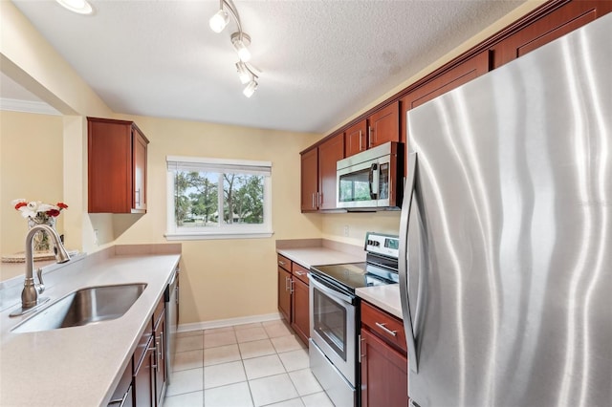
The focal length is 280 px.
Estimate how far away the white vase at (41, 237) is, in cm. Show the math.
Edges: (41, 213), (41, 252)
Actual size ≈ 28.6 cm
Size in pixels = 252 - 213 = 39 px
Depth = focal length · actual size / size in pixels = 280 · 28.6 / 39 = 205.3 cm
